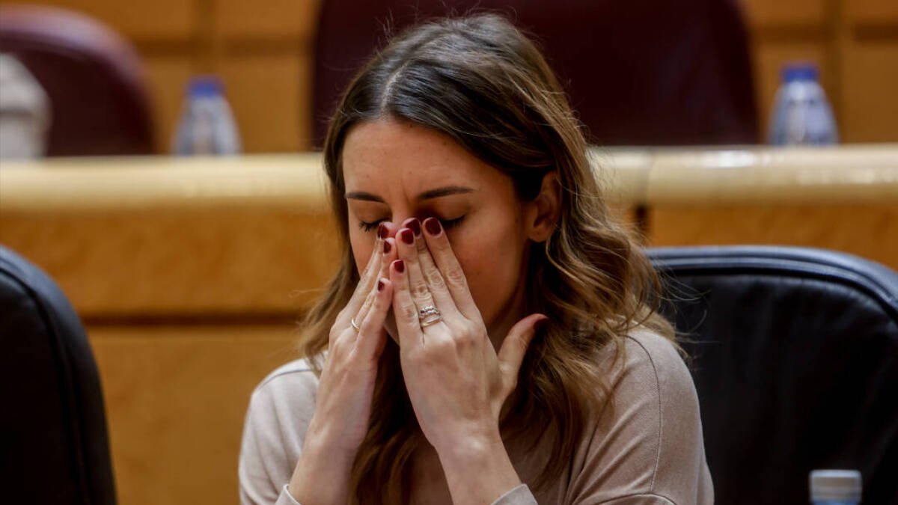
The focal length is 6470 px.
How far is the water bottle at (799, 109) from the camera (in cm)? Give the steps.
Endpoints: (804, 62), (804, 146)
Physical span ≈ 8.3 cm
Span in pixels = 146 − 62 = 84 px
Distance from the camera = focal length × physical span / span in pixels = 6470 × 8.3 / 84 = 639.3 cm
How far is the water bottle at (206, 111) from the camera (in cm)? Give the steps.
Endpoints: (206, 75), (206, 155)
Physical span ≈ 9.0 cm
Span in pixels = 155 − 75 = 80 px
Distance from the camera = focal length × physical span / span in pixels = 6470 × 9.0 / 80 = 727.9 cm
